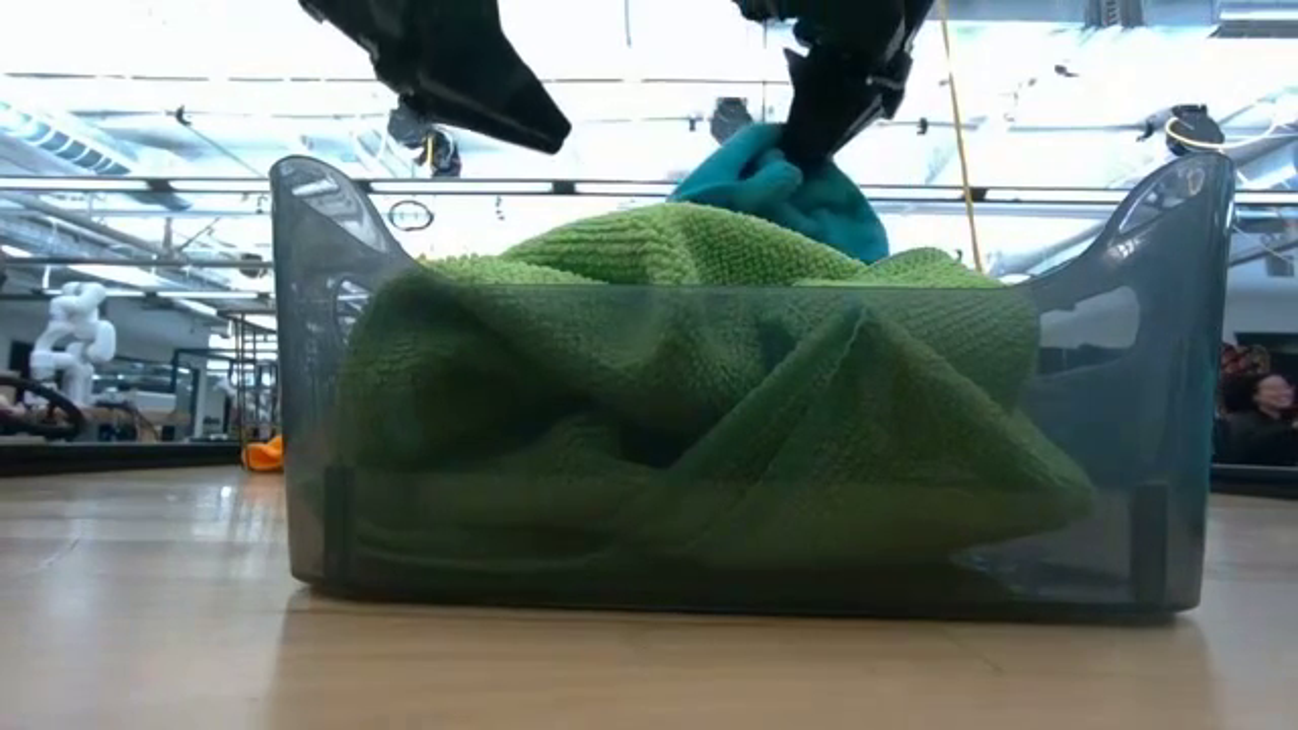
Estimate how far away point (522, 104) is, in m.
0.341
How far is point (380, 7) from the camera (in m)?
0.261
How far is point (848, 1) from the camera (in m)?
0.292
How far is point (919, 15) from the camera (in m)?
0.354
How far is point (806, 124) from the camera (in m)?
0.382
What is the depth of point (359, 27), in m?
0.329
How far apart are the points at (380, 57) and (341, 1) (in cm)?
2.9
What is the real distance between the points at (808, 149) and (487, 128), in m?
0.186
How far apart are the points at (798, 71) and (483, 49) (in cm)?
17.1
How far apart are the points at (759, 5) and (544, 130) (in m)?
0.161
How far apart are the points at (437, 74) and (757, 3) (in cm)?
19.9
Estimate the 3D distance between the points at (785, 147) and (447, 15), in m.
0.197
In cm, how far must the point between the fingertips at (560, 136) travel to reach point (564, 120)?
2.1
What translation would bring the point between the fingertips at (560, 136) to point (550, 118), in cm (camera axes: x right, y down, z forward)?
-0.2, -0.1, -2.4
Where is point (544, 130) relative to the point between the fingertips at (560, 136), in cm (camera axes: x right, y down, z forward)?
-0.5, 0.5, -2.3
